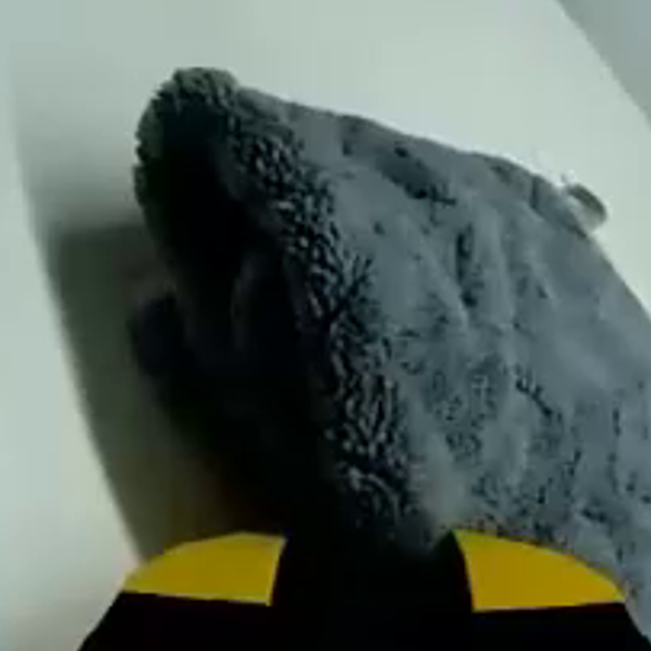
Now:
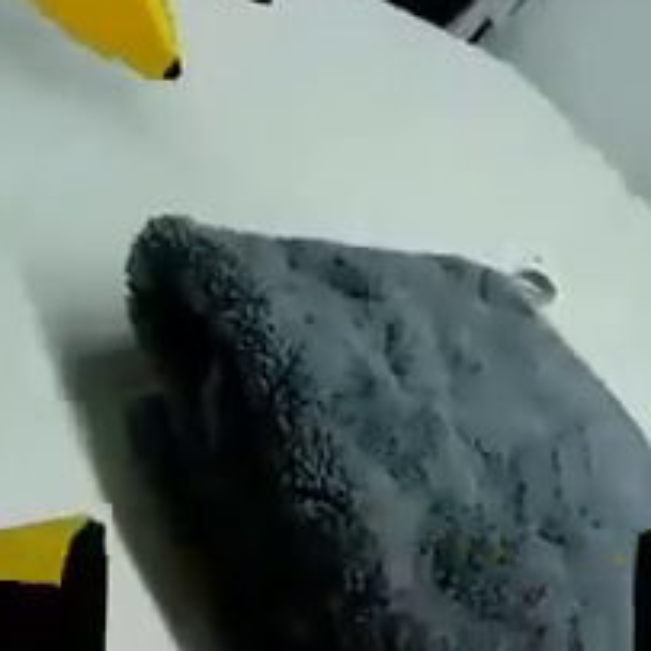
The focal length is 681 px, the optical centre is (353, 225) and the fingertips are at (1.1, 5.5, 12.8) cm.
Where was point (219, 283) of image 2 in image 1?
[268, 162]
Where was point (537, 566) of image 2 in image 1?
[580, 548]
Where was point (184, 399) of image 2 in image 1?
[202, 303]
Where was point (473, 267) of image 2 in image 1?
[521, 174]
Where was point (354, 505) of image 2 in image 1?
[411, 481]
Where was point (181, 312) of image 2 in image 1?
[210, 193]
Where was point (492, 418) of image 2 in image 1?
[555, 362]
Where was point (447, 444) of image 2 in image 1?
[506, 400]
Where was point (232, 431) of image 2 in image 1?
[260, 348]
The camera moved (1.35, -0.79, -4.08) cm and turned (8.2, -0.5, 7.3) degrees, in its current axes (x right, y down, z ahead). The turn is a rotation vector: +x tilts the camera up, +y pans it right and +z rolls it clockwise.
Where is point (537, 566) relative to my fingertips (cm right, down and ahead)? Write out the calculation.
In image 1: (580, 548)
Lens distortion: too large to triangulate
Estimated depth ~ 15.2 cm
Right of the camera ~ 4.6 cm
Down from the camera ~ 8.6 cm
Offset = (right, down, depth) - fingertips = (4.6, 8.6, 15.2) - (1.1, 5.5, 12.8) = (3.5, 3.1, 2.4) cm
If I closed now, would that point be between the fingertips? no
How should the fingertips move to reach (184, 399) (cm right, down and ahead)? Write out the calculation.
In image 1: (202, 303)
Lens distortion: too large to triangulate
Estimated depth ~ 16.5 cm
Right of the camera ~ -4.3 cm
Down from the camera ~ 4.4 cm
Offset = (right, down, depth) - fingertips = (-4.3, 4.4, 16.5) - (1.1, 5.5, 12.8) = (-5.4, -1.1, 3.7) cm
If I closed now, would that point be between the fingertips? no
